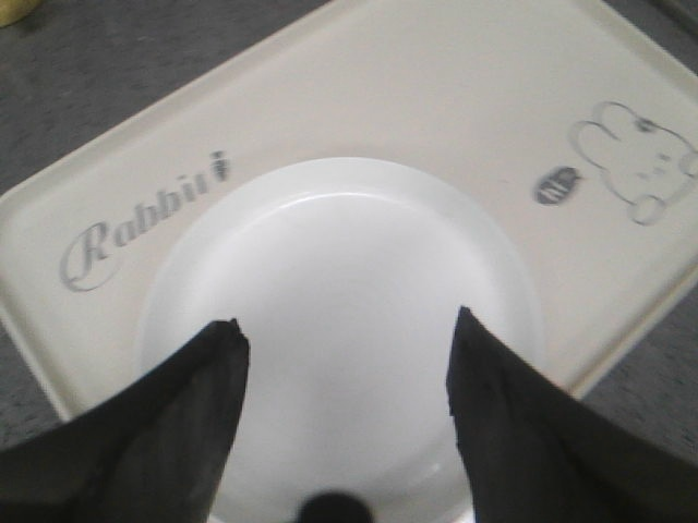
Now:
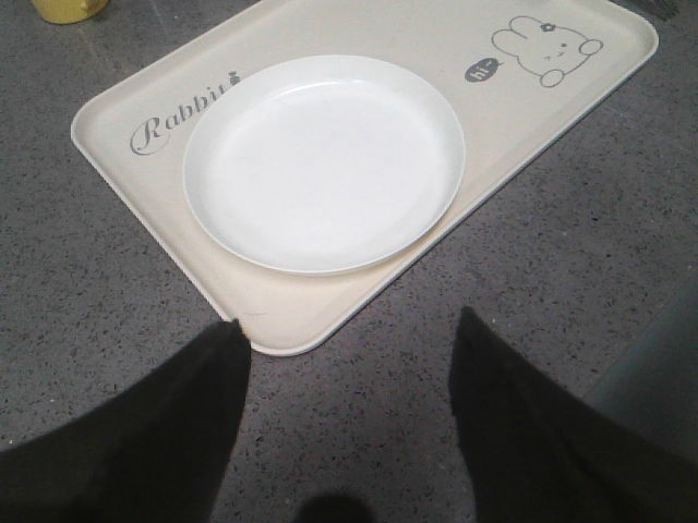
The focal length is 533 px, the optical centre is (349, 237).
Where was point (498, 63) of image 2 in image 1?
[580, 177]
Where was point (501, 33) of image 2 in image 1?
[584, 127]
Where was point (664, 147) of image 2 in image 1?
out of view
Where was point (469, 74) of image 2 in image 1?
[540, 191]
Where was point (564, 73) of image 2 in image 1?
[662, 204]
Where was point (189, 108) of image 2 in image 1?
[151, 210]
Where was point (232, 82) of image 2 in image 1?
[218, 171]
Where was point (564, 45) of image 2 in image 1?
[664, 157]
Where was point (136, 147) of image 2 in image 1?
[71, 276]
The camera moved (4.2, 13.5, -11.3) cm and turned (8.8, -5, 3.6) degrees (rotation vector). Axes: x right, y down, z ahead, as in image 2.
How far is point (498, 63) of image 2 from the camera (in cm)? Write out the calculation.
Match in image 1: (580, 177)
Lens distortion: small
Corrected for the turn = (580, 177) rotated by (-8.8, 5, -3.6) degrees = (634, 242)
Parallax in y = 242 - 63 = 179 px
Pixels from centre = 242 - 237 = 5 px
Depth = (focal length * move down - pixels from centre * move ahead) / parallax = (533 * 13.5 - 5 * (-11.3)) / 179 = (7195.5 - (-56.5)) / 179 = 7252 / 179 = 40.5 cm
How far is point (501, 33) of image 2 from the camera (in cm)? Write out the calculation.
Match in image 1: (584, 127)
Lens distortion: small
Corrected for the turn = (584, 127) rotated by (-8.8, 5, -3.6) degrees = (631, 191)
Parallax in y = 191 - 33 = 158 px
Pixels from centre = 191 - 237 = -46 px
Depth = (focal length * move down - pixels from centre * move ahead) / parallax = (533 * 13.5 - (-46) * (-11.3)) / 158 = (7195.5 - 519.8) / 158 = 6675.7 / 158 = 42.3 cm
